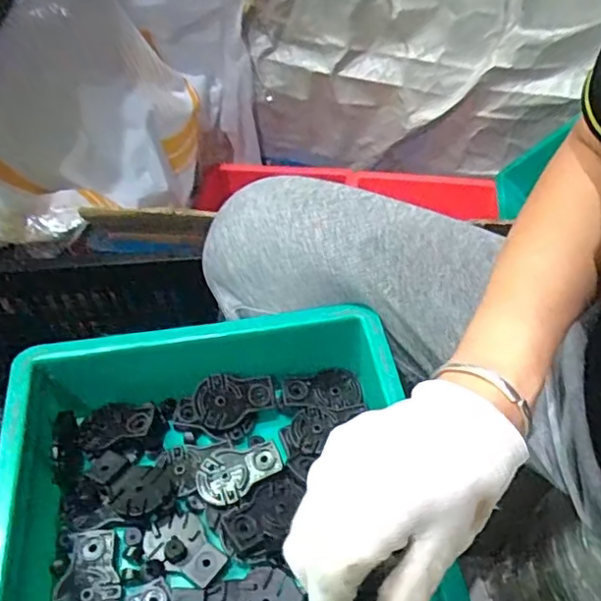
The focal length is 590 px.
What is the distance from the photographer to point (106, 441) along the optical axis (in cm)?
44.1

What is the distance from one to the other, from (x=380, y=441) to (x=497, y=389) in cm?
6.2

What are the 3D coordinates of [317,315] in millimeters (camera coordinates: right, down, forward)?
(13, 12, 450)

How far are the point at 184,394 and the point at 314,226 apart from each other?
0.557 feet

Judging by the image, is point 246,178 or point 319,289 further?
point 246,178

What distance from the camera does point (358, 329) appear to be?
0.452 metres

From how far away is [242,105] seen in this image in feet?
3.364

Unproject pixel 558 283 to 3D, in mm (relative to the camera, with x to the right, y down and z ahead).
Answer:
(143, -9, 323)

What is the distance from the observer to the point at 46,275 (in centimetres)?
63.0

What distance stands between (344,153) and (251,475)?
777 mm

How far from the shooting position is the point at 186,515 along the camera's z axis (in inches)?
16.30

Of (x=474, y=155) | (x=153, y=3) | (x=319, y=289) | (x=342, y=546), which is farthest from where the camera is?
(x=474, y=155)

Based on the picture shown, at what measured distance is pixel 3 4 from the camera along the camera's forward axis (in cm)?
70.2

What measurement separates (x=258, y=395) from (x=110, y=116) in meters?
0.539

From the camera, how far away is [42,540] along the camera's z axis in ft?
1.289

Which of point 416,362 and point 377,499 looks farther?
point 416,362

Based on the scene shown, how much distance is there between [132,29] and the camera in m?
0.891

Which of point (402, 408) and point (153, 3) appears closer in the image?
point (402, 408)

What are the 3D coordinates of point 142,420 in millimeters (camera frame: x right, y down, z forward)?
(-119, 92, 447)

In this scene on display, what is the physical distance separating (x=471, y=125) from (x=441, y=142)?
57 mm

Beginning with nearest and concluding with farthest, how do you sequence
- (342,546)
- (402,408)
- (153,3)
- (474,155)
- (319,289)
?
(342,546) → (402,408) → (319,289) → (153,3) → (474,155)

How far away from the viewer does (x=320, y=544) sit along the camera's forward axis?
9.53 inches

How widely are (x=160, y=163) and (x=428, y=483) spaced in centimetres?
69.9
